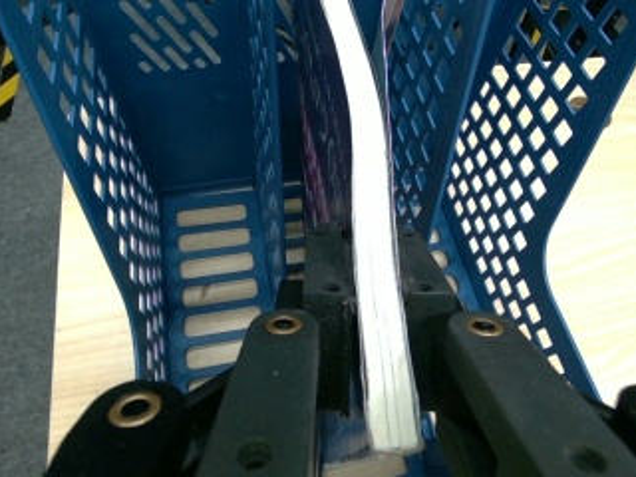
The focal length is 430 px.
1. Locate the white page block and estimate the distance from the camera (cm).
374,247, 9 cm
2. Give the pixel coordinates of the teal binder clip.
Not in view.
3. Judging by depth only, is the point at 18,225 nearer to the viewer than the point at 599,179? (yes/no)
No.
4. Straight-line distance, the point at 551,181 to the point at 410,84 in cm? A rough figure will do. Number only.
10
